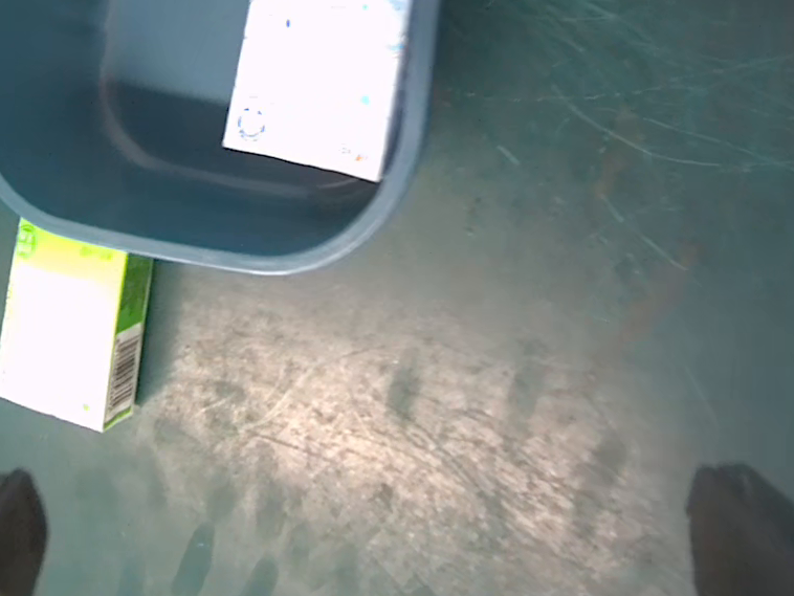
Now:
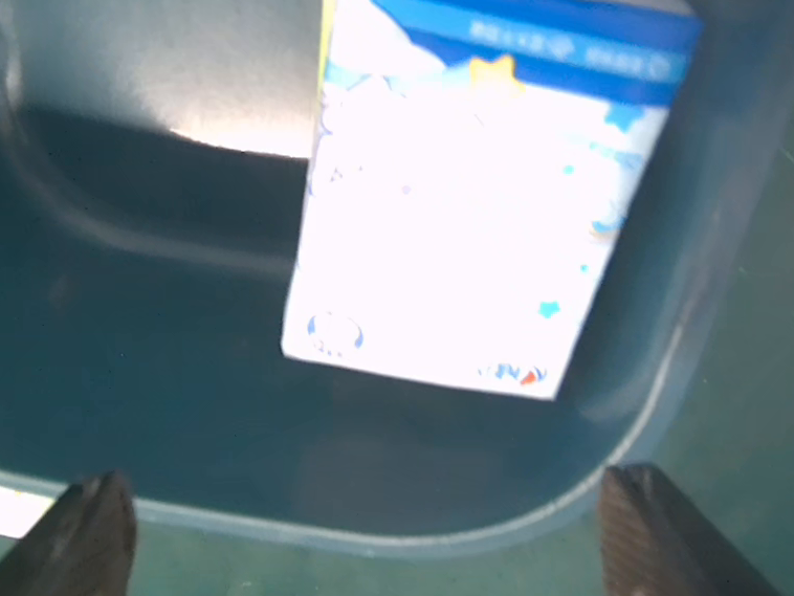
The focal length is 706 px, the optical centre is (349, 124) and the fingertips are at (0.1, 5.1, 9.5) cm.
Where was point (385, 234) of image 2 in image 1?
[277, 56]
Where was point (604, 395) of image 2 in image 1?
[395, 157]
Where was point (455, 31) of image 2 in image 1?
out of view
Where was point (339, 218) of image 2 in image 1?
[255, 44]
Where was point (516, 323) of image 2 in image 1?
[347, 110]
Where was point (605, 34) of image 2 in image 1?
out of view
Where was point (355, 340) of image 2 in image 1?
[261, 128]
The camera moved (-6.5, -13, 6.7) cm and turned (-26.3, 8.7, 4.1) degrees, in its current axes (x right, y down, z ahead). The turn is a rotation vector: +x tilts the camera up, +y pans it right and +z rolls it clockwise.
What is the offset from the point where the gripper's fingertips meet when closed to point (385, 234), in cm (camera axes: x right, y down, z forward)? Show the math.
Same point in image 1: (277, 56)
Lens distortion: small
Corrected for the turn = (277, 56) rotated by (26.3, -8.7, -4.1) degrees = (123, -311)
Shift in y = -311 - 234 = -545 px
Pixels from centre = -311 - 124 = -435 px
Depth = (focal length * move down - pixels from centre * move ahead) / shift = (706 * (-13) - (-435) * 6.7) / (-545) = (-9178 - (-2914.5)) / (-545) = -6263.5 / (-545) = 11.5 cm
Right of the camera = (x - centre x) * depth / focal length = (385 - 349) * 11.5 / 706 = 0.6 cm
Down from the camera = (y - centre y) * depth / focal length = (234 - 124) * 11.5 / 706 = 1.8 cm
From the fingertips = (right, down, depth) - fingertips = (0.6, 1.8, 11.5) - (0.1, 5.1, 9.5) = (0.5, -3.3, 2.0) cm
Would the fingertips close on that exact spot? no
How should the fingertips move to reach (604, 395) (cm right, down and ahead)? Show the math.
Same point in image 1: (395, 157)
Lens distortion: small
Corrected for the turn = (395, 157) rotated by (26.3, -8.7, -4.1) degrees = (275, -185)
Shift in y = -185 - 395 = -580 px
Pixels from centre = -185 - 124 = -309 px
Depth = (focal length * move down - pixels from centre * move ahead) / shift = (706 * (-13) - (-309) * 6.7) / (-580) = (-9178 - (-2070.3)) / (-580) = -7107.7 / (-580) = 12.3 cm
Right of the camera ≈ 4.5 cm
Down from the camera ≈ 4.4 cm
From the fingertips = (right, down, depth) - fingertips = (4.5, 4.4, 12.3) - (0.1, 5.1, 9.5) = (4.4, -0.7, 2.8) cm
Would the fingertips close on that exact spot? no
